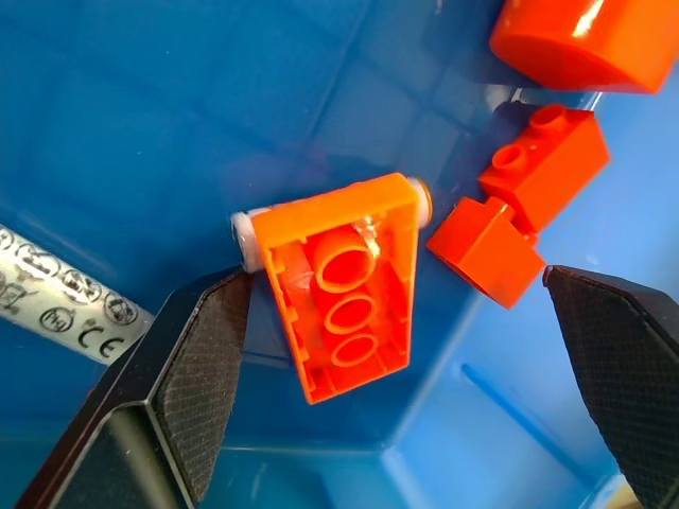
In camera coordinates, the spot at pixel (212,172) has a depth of 92 millimetres.
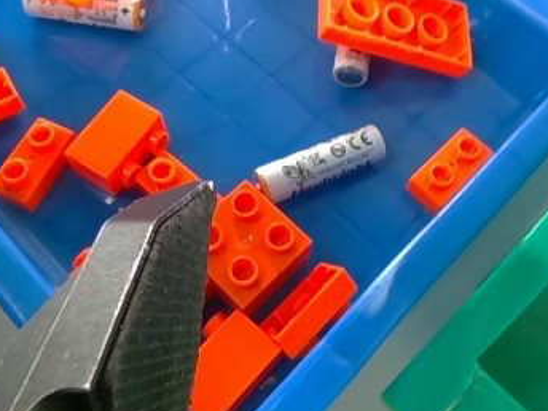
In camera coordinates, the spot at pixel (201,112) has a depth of 239 millimetres.
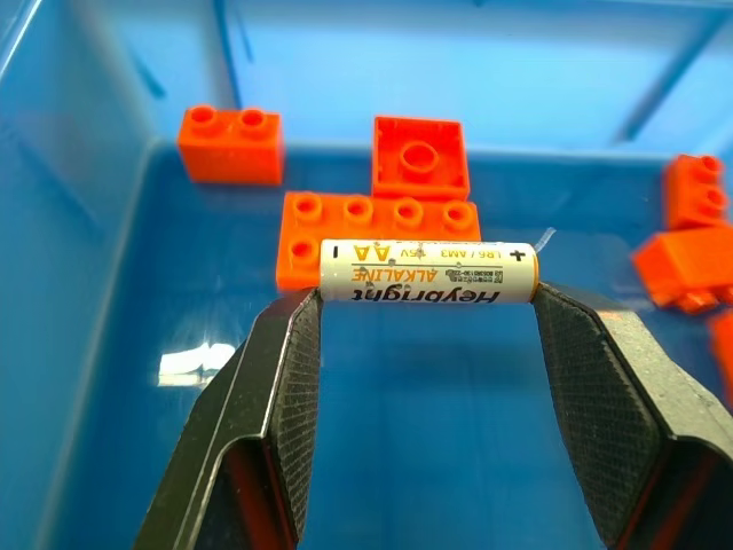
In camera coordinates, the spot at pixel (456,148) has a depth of 158 millimetres.
